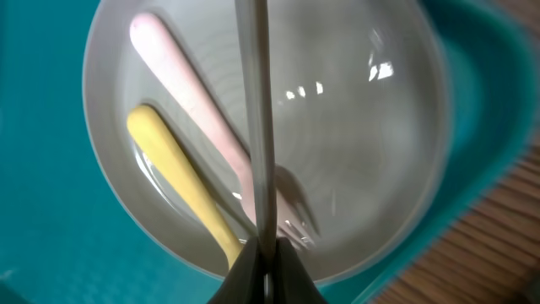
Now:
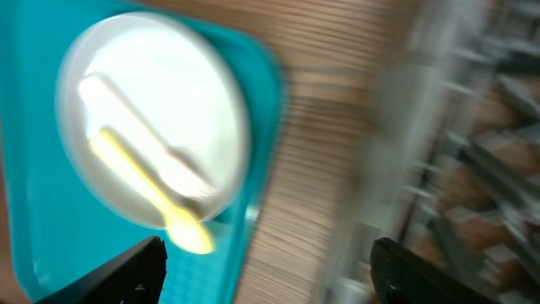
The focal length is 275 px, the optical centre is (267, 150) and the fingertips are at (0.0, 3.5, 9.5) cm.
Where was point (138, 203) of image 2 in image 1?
[176, 222]
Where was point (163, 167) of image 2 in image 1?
[234, 188]
